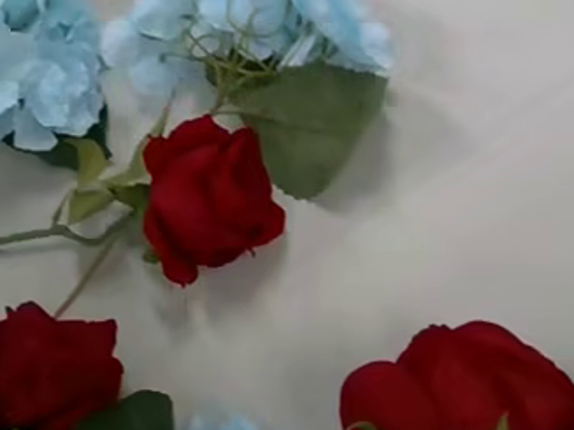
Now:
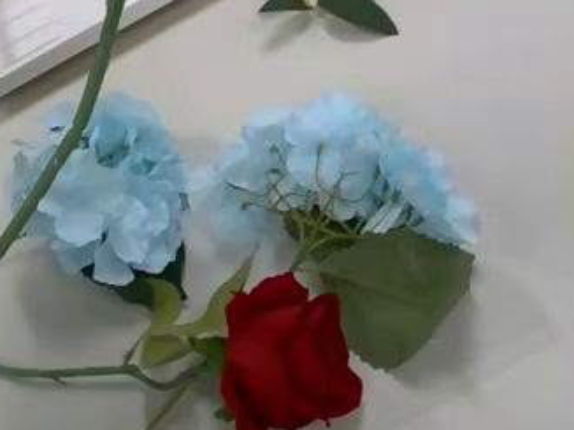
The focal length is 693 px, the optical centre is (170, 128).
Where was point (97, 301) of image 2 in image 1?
[22, 168]
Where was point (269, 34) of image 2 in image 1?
out of view
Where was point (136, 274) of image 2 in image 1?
[59, 138]
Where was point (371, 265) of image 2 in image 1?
[289, 102]
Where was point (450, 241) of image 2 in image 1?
[365, 68]
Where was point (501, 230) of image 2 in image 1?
[415, 55]
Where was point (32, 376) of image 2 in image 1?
out of view
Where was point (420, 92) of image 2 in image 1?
out of view
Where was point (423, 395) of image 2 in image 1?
[344, 218]
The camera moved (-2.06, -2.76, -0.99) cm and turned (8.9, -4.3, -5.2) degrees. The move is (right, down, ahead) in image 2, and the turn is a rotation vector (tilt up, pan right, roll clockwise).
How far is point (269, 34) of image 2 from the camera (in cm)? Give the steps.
Match in image 1: out of view, so can't triangulate
Depth by eye ≈ 66.7 cm
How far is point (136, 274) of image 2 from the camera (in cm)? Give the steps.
Match in image 1: (59, 138)
Lens distortion: small
Without the rotation = (59, 138) rotated by (-8.9, 4.3, 5.2) degrees = (105, 238)
Shift in y = 238 - 274 = -36 px
Pixels from centre = 238 - 128 = 110 px
Depth = (focal length × move down - pixels from centre × move ahead) / shift = (693 × (-2.76) - 110 × (-0.99)) / (-36) = (-1912.68 - (-108.9)) / (-36) = -1803.78 / (-36) = 50.1 cm
